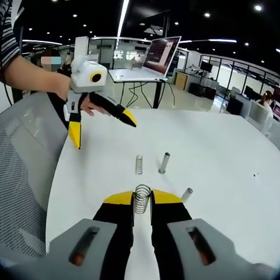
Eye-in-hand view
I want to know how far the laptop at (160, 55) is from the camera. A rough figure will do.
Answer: 566 millimetres
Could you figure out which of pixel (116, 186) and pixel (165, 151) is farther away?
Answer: pixel (165, 151)
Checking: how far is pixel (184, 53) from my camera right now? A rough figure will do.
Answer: 4564 millimetres
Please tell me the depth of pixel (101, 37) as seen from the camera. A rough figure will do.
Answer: 3882 millimetres
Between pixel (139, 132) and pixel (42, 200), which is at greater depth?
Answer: pixel (139, 132)
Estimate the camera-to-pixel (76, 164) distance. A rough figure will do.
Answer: 271 millimetres
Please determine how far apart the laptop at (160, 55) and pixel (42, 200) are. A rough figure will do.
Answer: 783 millimetres
